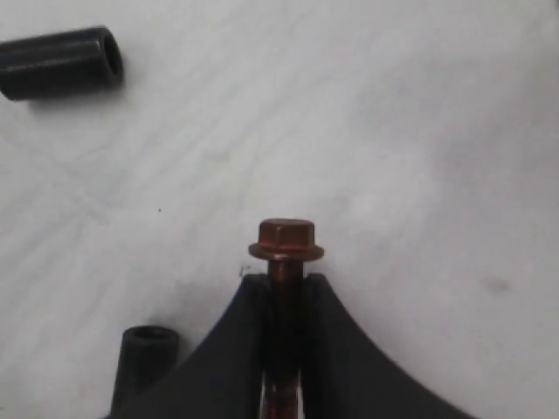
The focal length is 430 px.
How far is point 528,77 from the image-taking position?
14.4 centimetres

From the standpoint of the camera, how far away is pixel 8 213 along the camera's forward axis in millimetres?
144

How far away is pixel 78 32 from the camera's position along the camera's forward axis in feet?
0.42

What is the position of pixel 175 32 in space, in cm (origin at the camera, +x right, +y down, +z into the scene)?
(-3.6, -5.2, 14.2)

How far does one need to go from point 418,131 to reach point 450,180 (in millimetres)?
20

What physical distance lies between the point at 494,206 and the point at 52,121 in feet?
0.49

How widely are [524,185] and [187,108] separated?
0.382 ft

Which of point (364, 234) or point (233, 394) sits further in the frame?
point (364, 234)

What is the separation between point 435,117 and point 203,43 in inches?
3.21

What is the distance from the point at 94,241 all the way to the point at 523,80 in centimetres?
15.3

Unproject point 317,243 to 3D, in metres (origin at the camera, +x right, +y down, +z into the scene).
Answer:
(0.011, 0.018, 0.145)

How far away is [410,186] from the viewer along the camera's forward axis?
145 mm

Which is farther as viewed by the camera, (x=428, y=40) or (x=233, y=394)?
(x=428, y=40)

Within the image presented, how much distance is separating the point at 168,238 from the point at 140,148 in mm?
32

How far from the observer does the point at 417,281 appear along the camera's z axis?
14.6 cm

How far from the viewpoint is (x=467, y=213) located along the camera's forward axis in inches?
5.73

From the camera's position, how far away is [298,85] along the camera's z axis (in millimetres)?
143

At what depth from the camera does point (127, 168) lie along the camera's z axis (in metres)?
0.14

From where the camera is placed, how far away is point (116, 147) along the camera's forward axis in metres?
0.14

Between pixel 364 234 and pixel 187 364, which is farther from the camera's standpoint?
pixel 364 234

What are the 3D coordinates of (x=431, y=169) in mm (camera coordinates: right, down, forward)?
(50, -7, 145)
